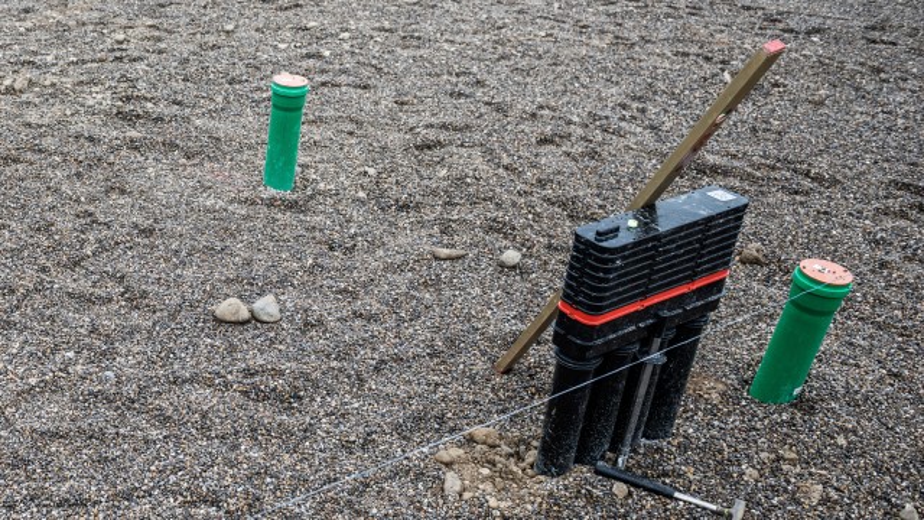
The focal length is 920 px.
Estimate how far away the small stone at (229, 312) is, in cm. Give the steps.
Edges: (213, 313), (251, 313)
Actual size ≈ 15.5 cm
Size in pixels = 251 - 213 = 38 px
Distance from the camera = focal length × actual size / size in pixels = 920 × 15.5 / 38 = 375.3 cm
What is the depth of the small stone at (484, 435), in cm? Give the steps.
Edges: (467, 434), (501, 442)
Actual size ≈ 12.0 cm
Size in pixels = √((501 - 467)² + (442 - 434)²) = 35 px
Distance from the camera = focal length × actual size / size in pixels = 920 × 12.0 / 35 = 315.4 cm
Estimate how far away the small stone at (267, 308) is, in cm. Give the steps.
Edges: (250, 308), (280, 308)
Actual size ≈ 12.6 cm
Size in pixels = 280 - 250 = 30 px
Distance from the camera = focal length × actual size / size in pixels = 920 × 12.6 / 30 = 386.4 cm
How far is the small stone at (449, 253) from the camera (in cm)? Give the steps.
Edges: (430, 251), (467, 254)
Actual size ≈ 17.5 cm
Size in pixels = √((467 - 430)² + (254 - 251)²) = 37 px
Distance from the camera = focal length × actual size / size in pixels = 920 × 17.5 / 37 = 435.1 cm
